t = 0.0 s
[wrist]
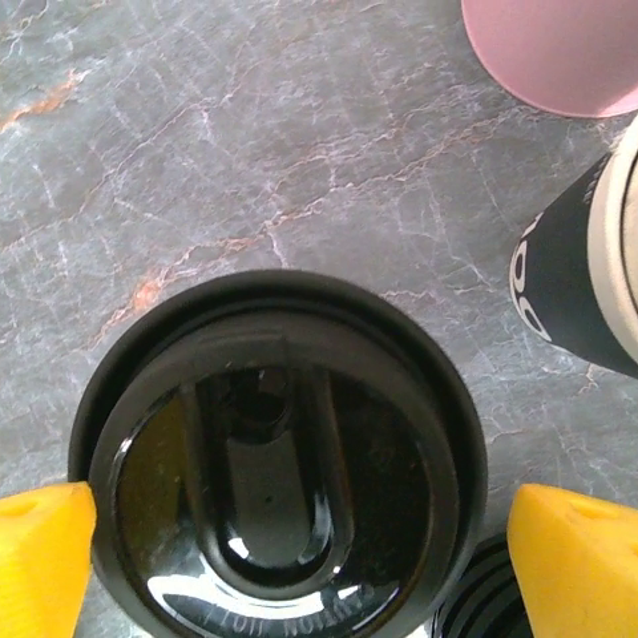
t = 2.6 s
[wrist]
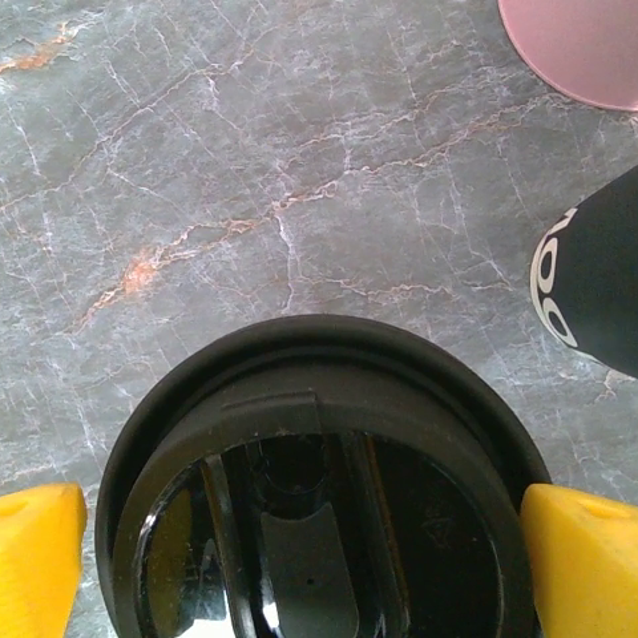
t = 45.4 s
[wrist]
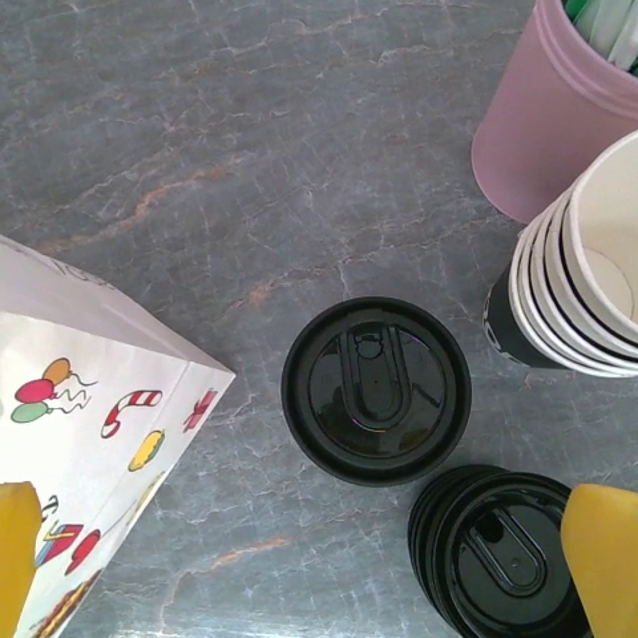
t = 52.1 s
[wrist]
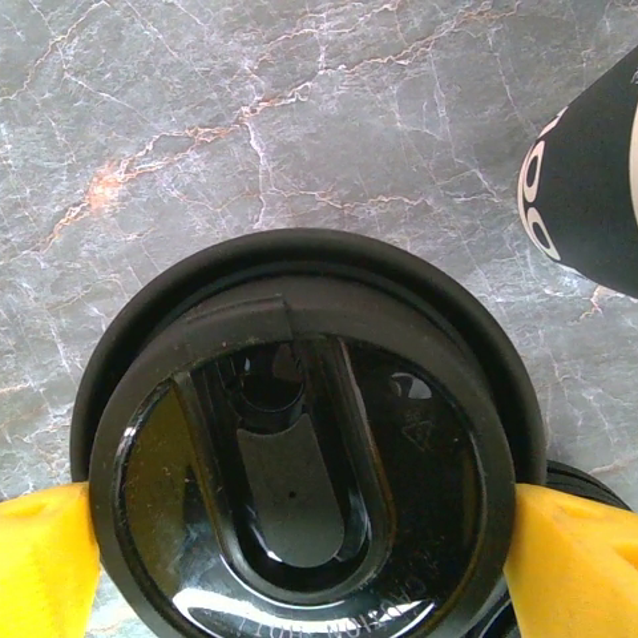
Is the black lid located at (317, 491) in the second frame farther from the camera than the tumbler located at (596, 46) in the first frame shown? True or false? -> false
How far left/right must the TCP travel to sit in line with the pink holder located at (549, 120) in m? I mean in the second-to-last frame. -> 0.126 m to the right
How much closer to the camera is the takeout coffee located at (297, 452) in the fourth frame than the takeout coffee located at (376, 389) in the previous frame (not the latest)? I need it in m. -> 0.150 m
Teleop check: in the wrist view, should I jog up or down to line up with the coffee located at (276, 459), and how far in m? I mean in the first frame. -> 0.006 m up
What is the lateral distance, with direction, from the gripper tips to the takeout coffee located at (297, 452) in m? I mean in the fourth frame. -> 0.001 m to the left
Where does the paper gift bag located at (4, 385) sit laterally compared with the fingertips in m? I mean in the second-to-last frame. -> 0.077 m to the left
